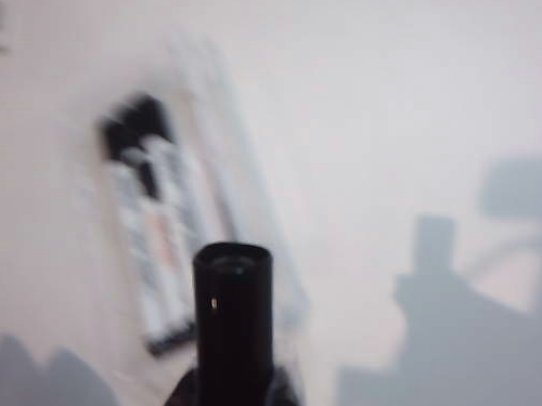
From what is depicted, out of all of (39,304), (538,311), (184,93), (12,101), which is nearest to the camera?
(538,311)

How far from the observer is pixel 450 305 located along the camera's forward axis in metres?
0.215

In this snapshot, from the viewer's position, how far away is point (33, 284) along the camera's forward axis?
0.342 metres

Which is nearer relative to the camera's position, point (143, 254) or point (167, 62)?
point (143, 254)

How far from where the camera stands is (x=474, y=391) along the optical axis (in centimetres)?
20.6

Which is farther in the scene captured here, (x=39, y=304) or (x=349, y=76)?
(x=39, y=304)

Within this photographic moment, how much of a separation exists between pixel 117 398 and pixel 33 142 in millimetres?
195

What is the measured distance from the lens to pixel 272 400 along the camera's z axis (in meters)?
0.087

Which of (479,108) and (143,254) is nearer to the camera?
(479,108)

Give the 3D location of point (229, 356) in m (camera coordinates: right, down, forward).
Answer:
(-0.007, 0.026, 0.083)

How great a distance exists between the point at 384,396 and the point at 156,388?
0.129 m

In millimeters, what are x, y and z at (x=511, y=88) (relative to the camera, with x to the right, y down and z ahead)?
(107, -51, 217)

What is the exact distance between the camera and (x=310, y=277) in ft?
0.813

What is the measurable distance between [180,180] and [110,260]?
81 mm

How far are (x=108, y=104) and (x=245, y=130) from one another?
0.114 meters

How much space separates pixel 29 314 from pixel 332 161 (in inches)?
9.16

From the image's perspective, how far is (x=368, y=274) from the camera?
0.235 metres

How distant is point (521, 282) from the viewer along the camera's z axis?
204mm

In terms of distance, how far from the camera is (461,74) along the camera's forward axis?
22.8cm

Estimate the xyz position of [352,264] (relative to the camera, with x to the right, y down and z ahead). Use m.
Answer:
(0.040, 0.030, 0.239)

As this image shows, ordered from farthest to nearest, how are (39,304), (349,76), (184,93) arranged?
(39,304)
(184,93)
(349,76)

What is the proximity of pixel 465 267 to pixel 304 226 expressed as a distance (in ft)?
0.262

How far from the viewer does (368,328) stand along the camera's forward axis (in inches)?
9.08
